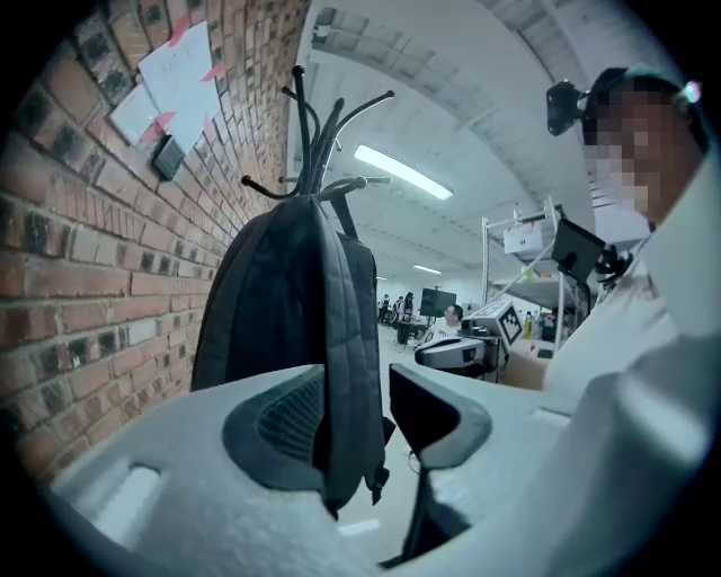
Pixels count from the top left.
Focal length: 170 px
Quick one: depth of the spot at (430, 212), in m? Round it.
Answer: Maybe 2.8 m.
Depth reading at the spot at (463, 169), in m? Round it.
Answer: Maybe 1.7 m.
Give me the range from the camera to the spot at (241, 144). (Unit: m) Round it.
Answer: I'd say 0.5 m.
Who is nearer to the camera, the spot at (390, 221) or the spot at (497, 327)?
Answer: That would be the spot at (497, 327).
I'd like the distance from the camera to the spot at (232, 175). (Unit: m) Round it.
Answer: About 0.6 m.
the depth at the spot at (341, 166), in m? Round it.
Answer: That's 2.1 m.
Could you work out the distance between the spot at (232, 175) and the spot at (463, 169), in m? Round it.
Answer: My estimate is 2.3 m.
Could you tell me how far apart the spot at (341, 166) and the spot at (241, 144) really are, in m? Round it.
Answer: Close to 1.9 m.
